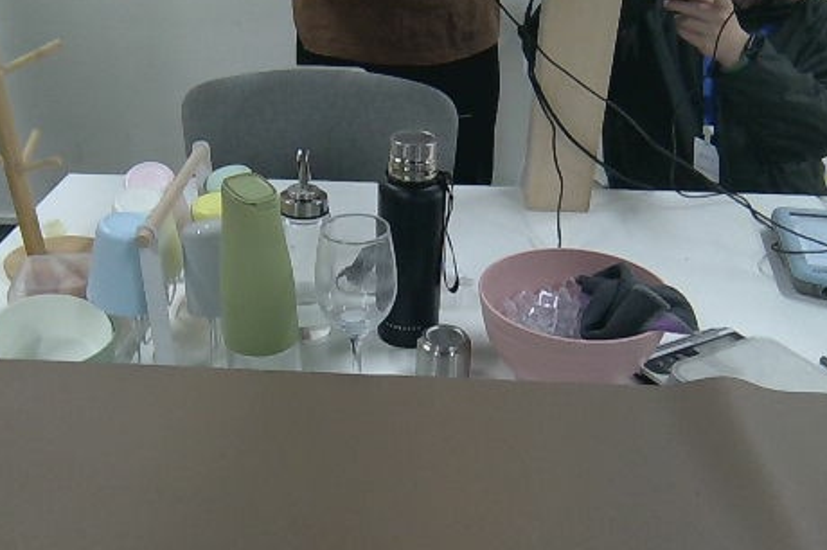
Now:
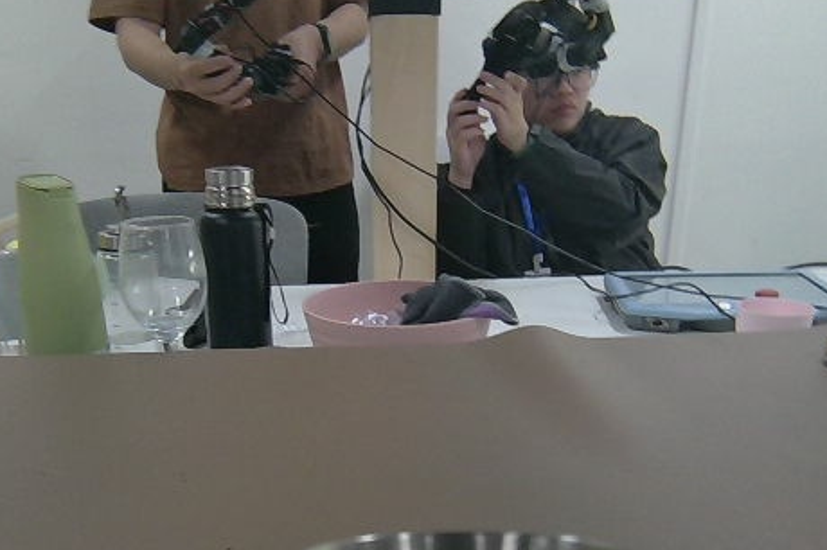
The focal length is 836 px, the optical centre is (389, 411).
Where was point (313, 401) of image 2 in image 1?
[515, 477]
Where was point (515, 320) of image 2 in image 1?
[694, 334]
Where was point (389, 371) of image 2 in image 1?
[581, 431]
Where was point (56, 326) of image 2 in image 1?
[255, 327]
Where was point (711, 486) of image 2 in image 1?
out of view
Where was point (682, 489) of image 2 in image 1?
out of view
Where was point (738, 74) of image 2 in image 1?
out of view
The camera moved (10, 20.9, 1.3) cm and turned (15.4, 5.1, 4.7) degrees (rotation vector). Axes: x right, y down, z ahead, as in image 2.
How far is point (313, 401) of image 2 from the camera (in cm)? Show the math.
Match in image 1: (515, 477)
Lens distortion: small
Corrected for the turn = (515, 477) rotated by (-15.4, -5.1, -4.7) degrees = (459, 704)
Disparity in y = 704 − 401 = 303 px
Pixels from centre = 704 − 411 = 293 px
Depth = (focal length × move down − pixels from centre × move ahead) / disparity = (836 × 20.9 − 293 × 1.3) / 303 = (17472.4 − 380.9) / 303 = 17091.5 / 303 = 56.4 cm
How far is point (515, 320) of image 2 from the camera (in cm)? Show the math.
Match in image 1: (694, 334)
Lens distortion: small
Corrected for the turn = (694, 334) rotated by (-15.4, -5.1, -4.7) degrees = (616, 538)
Disparity in y = 538 − 320 = 218 px
Pixels from centre = 538 − 411 = 127 px
Depth = (focal length × move down − pixels from centre × move ahead) / disparity = (836 × 20.9 − 127 × 1.3) / 218 = (17472.4 − 165.1) / 218 = 17307.3 / 218 = 79.4 cm
